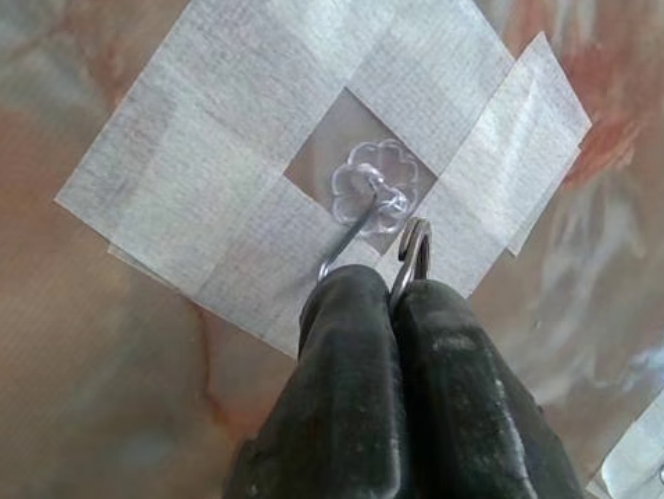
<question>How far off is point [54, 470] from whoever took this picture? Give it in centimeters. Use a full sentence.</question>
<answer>Point [54, 470] sits 11.7 cm from the camera.</answer>
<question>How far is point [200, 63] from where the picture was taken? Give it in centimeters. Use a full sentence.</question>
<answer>Point [200, 63] is at a depth of 10.4 cm.</answer>
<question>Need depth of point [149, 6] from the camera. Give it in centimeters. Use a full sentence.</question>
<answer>Looking through the camera, point [149, 6] is about 9.6 cm away.</answer>
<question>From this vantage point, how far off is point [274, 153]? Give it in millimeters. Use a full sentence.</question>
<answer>Point [274, 153] sits 116 mm from the camera.</answer>
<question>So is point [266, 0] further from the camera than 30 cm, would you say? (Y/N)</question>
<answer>N.</answer>
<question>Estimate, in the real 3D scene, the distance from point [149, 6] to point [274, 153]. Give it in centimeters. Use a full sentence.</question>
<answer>Going straight from point [149, 6] to point [274, 153] covers 3.5 cm.</answer>
